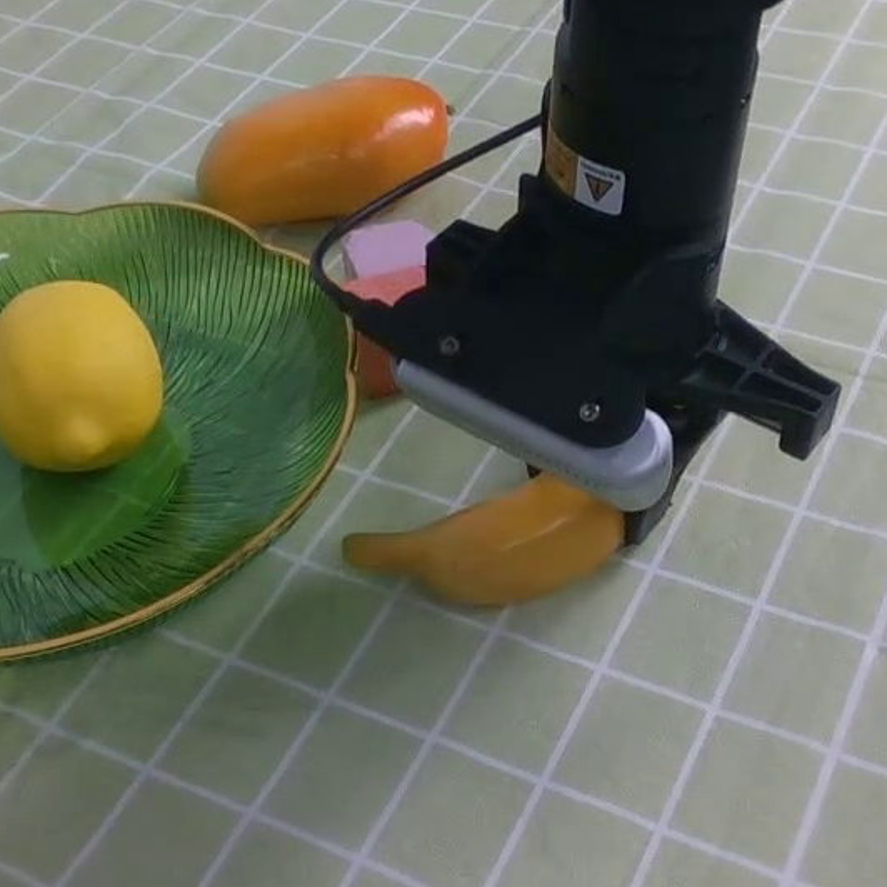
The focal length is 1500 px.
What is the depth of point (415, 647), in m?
0.525
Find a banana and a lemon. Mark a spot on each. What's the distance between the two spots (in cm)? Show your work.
Banana: at (521, 544), depth ≈ 49.8 cm
Lemon: at (67, 369), depth ≈ 53.7 cm
Difference in the image plane ≈ 17.0 cm
Depth difference = 53.7 - 49.8 = 3.9 cm
Total distance = √(difference in the image plane² + depth difference²) = √(17.0² + 3.9²) = 17.4 cm
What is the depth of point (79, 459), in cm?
55.5
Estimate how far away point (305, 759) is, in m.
0.492
